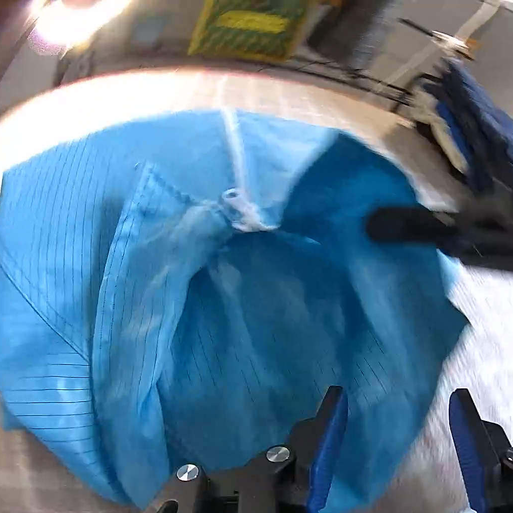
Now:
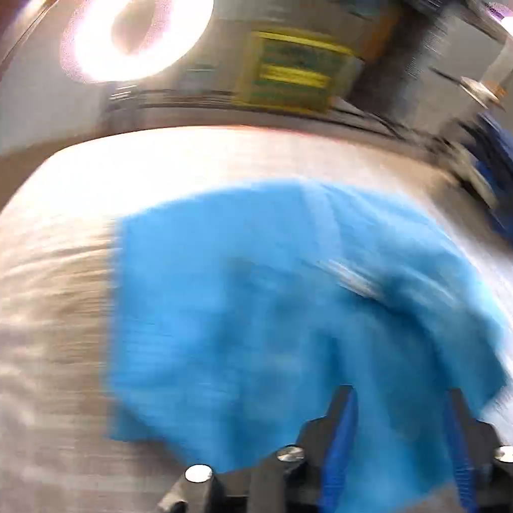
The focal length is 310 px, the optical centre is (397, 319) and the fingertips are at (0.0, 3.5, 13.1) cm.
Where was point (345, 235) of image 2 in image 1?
[258, 168]
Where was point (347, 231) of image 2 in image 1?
[261, 164]
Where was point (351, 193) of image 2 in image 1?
[277, 123]
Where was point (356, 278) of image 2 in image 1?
[257, 215]
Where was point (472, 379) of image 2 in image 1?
[412, 344]
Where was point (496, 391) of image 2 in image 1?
[443, 358]
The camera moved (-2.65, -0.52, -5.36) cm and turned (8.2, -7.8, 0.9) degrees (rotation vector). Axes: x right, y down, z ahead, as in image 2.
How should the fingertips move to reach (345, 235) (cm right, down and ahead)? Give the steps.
In image 1: (258, 168)
Lens distortion: too large to triangulate
Depth ≈ 24.8 cm
Right of the camera ≈ -4.3 cm
Down from the camera ≈ -7.0 cm
From the fingertips = (right, down, depth) - fingertips = (-4.3, -7.0, 24.8) - (0.0, 3.5, 13.1) = (-4.3, -10.5, 11.7) cm
Between the fingers? no
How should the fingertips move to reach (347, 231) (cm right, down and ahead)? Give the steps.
In image 1: (261, 164)
Lens distortion: too large to triangulate
Depth ≈ 25.1 cm
Right of the camera ≈ -4.2 cm
Down from the camera ≈ -7.4 cm
From the fingertips = (right, down, depth) - fingertips = (-4.2, -7.4, 25.1) - (0.0, 3.5, 13.1) = (-4.2, -10.9, 12.0) cm
Between the fingers? no
